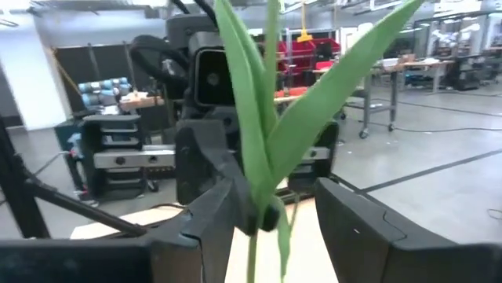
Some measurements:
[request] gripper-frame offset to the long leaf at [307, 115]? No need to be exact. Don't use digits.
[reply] one centimetre to the right / three centimetres up / one centimetre forward
